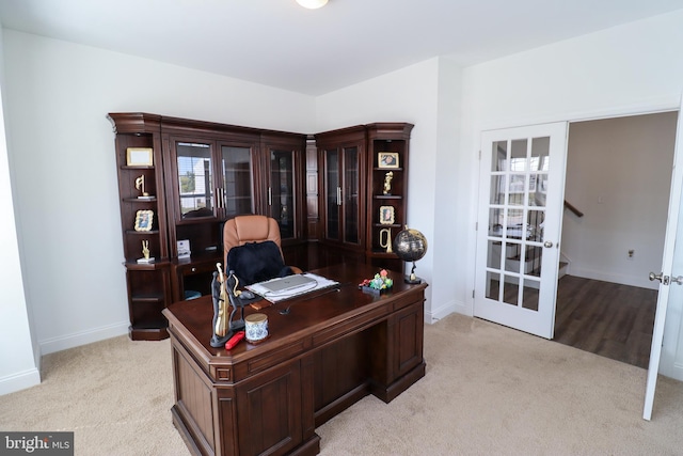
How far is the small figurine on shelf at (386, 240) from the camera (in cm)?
364.2
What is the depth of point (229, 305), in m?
1.499
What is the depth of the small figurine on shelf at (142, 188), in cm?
310.9
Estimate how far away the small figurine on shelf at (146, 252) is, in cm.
308.0
